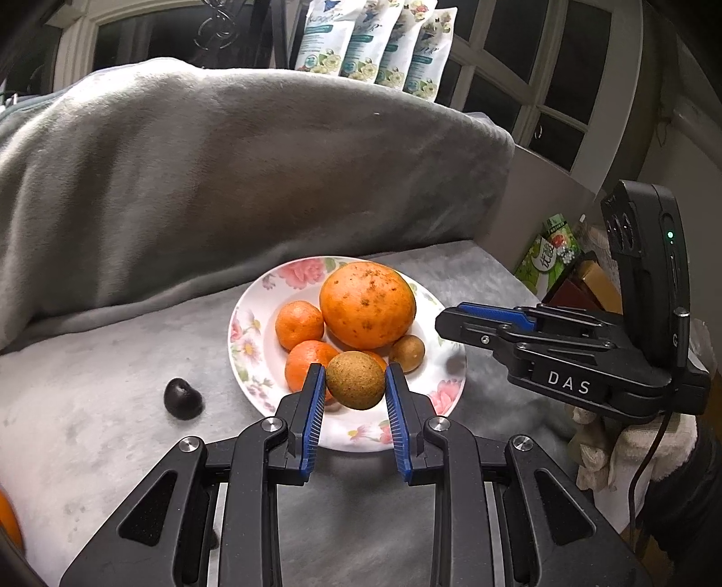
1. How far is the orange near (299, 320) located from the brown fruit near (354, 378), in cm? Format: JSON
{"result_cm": 9.1}
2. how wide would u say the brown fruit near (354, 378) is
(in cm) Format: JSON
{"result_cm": 2.4}
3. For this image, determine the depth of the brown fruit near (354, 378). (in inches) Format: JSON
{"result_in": 4.3}
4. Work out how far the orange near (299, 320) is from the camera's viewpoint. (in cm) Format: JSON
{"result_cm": 19.0}
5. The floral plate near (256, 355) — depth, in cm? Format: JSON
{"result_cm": 17.9}
